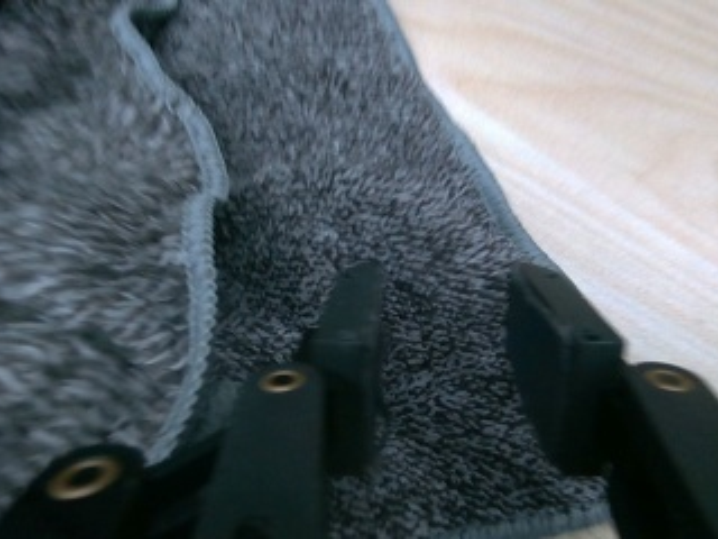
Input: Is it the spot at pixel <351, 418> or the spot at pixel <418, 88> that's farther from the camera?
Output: the spot at pixel <418, 88>
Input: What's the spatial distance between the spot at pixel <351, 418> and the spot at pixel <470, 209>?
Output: 5.3 centimeters
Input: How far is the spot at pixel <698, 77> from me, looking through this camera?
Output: 13.2 centimeters
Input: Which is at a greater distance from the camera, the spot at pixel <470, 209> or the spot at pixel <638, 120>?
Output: the spot at pixel <638, 120>
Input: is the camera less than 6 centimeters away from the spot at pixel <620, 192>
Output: no
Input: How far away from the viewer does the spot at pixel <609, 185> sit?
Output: 12.3 centimeters
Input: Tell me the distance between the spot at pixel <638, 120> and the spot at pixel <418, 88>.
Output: 6.3 centimeters
